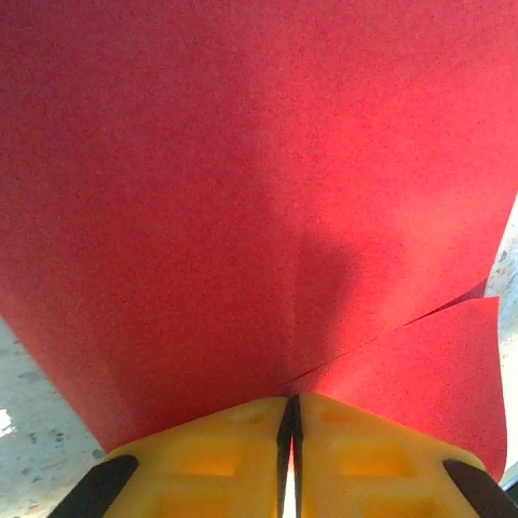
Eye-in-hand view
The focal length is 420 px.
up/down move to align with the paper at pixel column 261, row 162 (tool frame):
5.8 cm up
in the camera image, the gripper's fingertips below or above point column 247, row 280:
below
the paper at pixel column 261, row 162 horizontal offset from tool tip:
0.4 cm to the left
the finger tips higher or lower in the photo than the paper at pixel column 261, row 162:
lower
